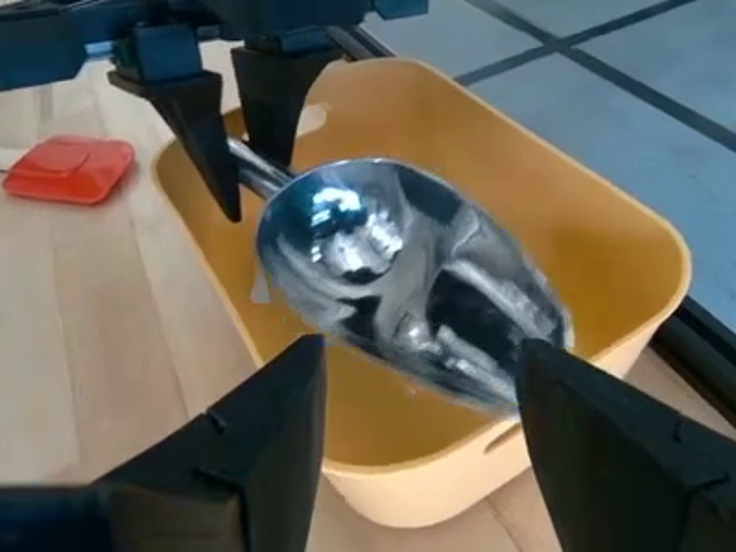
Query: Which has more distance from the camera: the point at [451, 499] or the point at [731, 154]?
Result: point at [731, 154]
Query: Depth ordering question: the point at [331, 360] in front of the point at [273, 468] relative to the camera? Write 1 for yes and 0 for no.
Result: 0
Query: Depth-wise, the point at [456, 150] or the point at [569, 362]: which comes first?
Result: point at [569, 362]
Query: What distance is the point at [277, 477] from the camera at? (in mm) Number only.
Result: 71
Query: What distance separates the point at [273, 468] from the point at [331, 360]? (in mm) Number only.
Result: 208
